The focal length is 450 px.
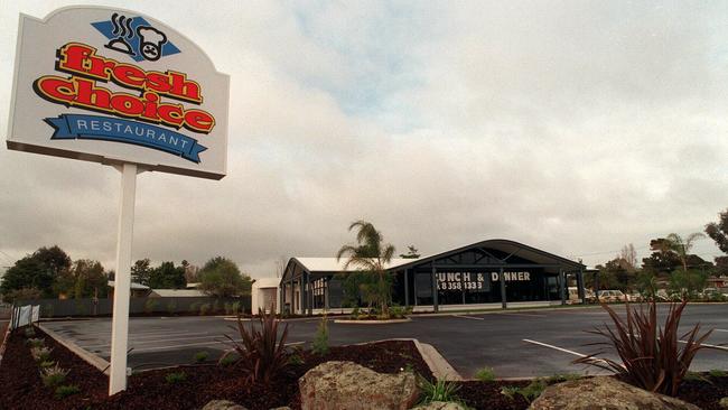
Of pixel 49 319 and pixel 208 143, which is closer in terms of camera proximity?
pixel 208 143

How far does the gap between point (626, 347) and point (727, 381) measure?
187 cm

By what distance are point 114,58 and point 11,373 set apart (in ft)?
23.6

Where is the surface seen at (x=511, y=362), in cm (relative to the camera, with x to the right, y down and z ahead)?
(267, 285, 823)

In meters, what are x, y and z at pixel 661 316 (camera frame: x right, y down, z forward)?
(12.39, 4.64, 18.91)

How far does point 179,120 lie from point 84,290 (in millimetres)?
54722

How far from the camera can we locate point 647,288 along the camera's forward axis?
1484 inches

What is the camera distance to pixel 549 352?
9.22m

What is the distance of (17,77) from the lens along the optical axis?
6.32m

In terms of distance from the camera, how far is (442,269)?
33.9 m

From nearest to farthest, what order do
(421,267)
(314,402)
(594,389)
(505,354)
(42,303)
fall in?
(594,389) < (314,402) < (505,354) < (421,267) < (42,303)

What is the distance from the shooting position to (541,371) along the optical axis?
711 centimetres

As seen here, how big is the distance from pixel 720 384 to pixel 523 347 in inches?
191

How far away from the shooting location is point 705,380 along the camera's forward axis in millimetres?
5059

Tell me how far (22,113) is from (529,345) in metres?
10.5

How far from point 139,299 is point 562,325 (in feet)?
139

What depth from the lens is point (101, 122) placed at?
6.96 meters

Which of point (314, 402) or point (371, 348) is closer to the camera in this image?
point (314, 402)

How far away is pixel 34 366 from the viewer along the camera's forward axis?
9.95 m

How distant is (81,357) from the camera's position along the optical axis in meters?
11.1

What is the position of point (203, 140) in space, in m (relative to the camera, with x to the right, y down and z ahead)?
(-2.85, -1.14, 8.03)

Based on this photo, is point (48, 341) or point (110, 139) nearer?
point (110, 139)

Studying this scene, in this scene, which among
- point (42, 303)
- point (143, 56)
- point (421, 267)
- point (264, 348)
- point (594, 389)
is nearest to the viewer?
point (594, 389)
